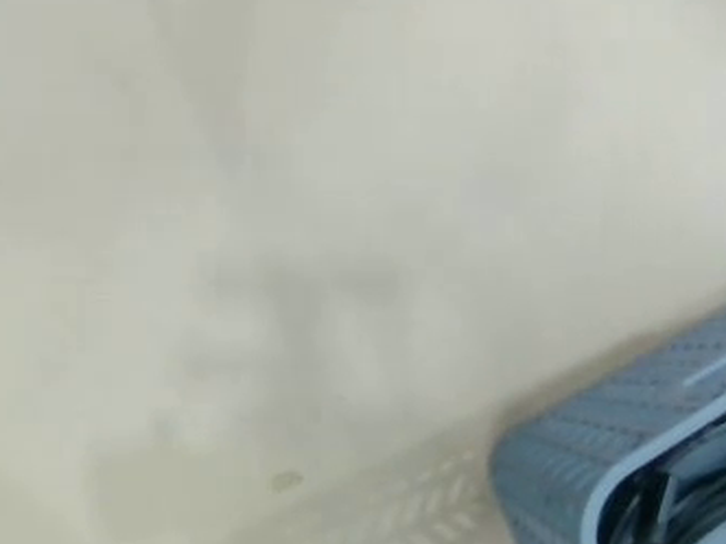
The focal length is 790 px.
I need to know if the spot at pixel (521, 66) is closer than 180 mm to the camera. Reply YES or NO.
NO
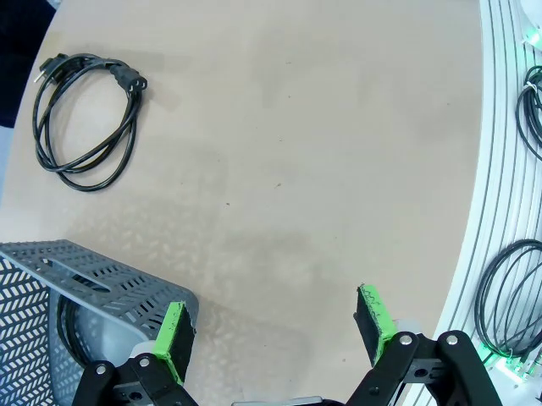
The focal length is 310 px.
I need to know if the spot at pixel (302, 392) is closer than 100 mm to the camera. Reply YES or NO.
NO
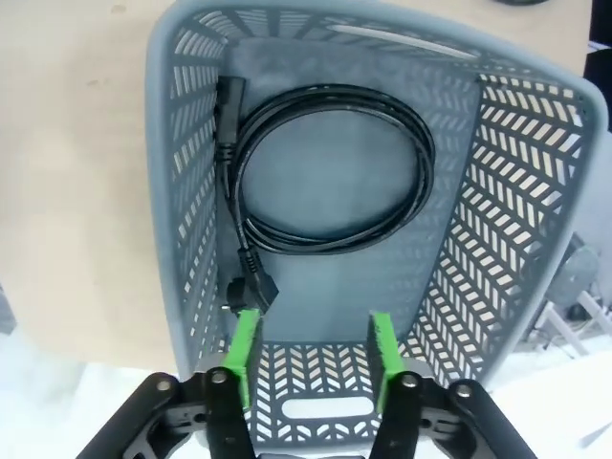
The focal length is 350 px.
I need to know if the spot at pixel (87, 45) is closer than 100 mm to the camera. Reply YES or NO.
NO
